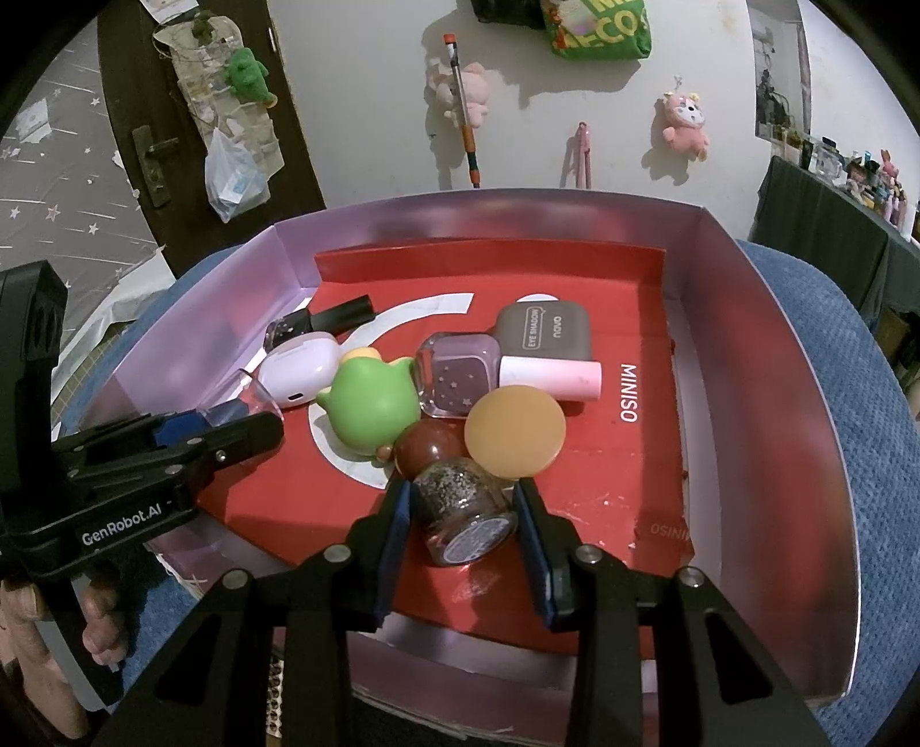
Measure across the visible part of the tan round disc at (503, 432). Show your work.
Actual size ≈ 3.7 cm
Edge pixels: (464, 432), (565, 432)
Size in pixels = 565 − 464 = 101 px
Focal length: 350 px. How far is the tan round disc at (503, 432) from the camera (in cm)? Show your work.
Distance from the camera = focal length × actual size / size in pixels = 350 × 3.7 / 101 = 12.8 cm
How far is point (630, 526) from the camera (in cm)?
11.0
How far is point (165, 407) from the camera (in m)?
0.17
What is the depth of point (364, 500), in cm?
13.8
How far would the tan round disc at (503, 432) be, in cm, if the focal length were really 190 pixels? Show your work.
Distance from the camera = focal length × actual size / size in pixels = 190 × 3.7 / 101 = 7.0 cm
